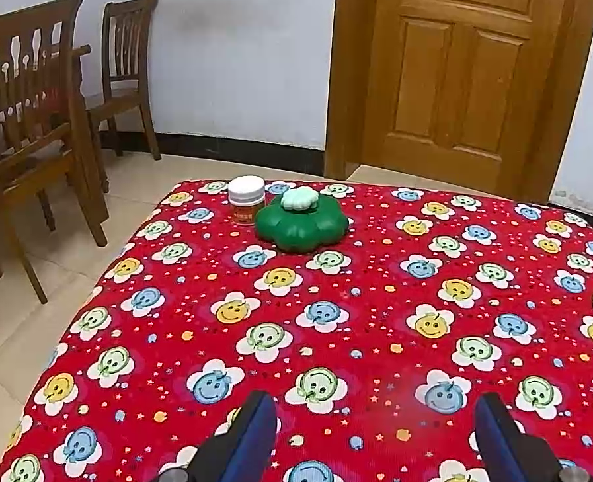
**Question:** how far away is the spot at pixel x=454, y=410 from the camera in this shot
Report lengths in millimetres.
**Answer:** 234 mm or so.

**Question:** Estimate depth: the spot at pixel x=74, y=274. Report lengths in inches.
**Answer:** About 53.1 in from the camera.

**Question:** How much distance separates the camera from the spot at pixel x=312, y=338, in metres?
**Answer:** It's roughly 0.298 m from the lens.

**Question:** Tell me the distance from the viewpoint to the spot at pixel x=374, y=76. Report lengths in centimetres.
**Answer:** 172.1 cm.

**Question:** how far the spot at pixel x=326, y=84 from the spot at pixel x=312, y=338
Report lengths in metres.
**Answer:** 1.531 m

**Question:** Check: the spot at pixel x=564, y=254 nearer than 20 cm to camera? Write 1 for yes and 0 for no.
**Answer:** 0

